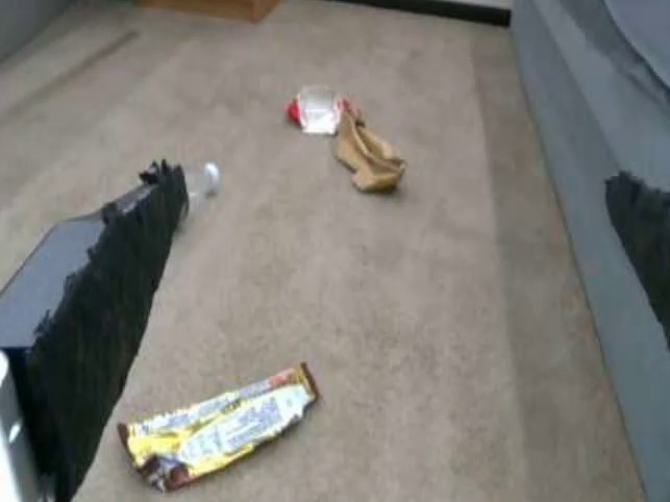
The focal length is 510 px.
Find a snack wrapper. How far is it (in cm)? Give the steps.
Position in the image: (189, 443)
Edges: (132, 461), (315, 400)
Size in the image = sqrt((315 - 132)^2 + (461 - 400)^2) = 193 px
Actual size ≈ 18.8 cm
Distance = focal length * actual size / size in the image = 510 * 18.8 / 193 = 49.7 cm
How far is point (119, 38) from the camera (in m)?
1.383
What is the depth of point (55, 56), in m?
1.246
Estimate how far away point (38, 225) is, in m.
0.762
